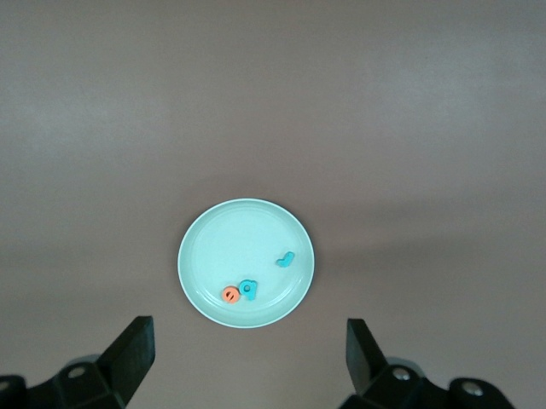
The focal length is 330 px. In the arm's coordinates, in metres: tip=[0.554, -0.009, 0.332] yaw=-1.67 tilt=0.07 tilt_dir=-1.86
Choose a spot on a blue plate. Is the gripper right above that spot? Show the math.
Blue plate: pixel (245, 239)
Spot straight below the gripper: (250, 217)
Error right in the image ~ -0.008 m
Error up in the image ~ -0.033 m
Image right, in the arm's axes = (cos(yaw), sin(yaw)) = (cos(-1.67), sin(-1.67)) = (-0.099, -0.995)
Image up, in the arm's axes = (-sin(yaw), cos(yaw)) = (0.995, -0.099)
Move = error right * image right + error up * image up = -0.008 * (-0.099, -0.995) + (-0.033) * (0.995, -0.099) = (-0.032, 0.011) m
Target = tip + move = (0.554, -0.009) + (-0.032, 0.011) = (0.522, 0.002) m
Length of the move = sqrt((-0.032)**2 + 0.011**2) = 0.034 m
Lined up (within 0.02 m)? 0.034 >= 0.02, so no
